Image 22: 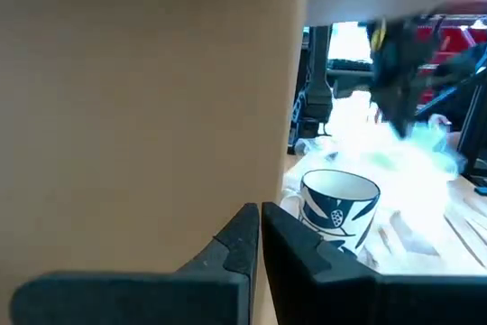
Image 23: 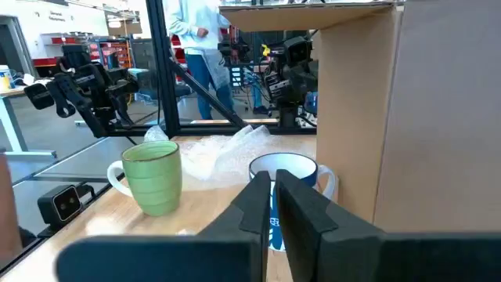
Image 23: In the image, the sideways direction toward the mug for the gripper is left.
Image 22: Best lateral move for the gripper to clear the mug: left.
